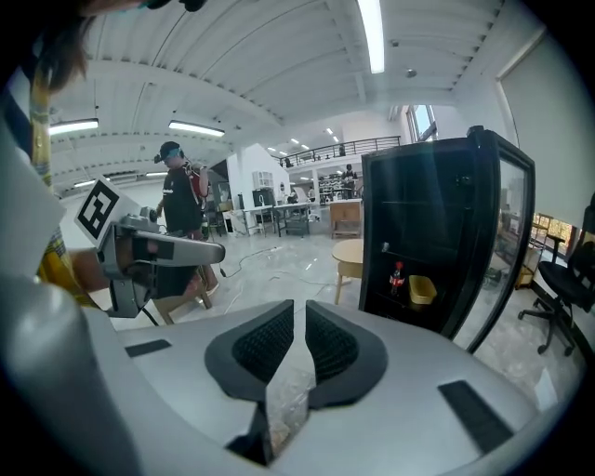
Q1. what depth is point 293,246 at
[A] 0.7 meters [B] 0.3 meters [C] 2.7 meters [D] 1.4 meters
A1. [C]

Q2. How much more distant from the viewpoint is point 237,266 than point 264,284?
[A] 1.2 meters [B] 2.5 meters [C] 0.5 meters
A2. [C]

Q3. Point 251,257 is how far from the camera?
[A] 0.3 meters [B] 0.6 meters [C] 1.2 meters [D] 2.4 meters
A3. [D]

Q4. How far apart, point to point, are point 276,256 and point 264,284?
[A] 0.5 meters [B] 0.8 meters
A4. [B]

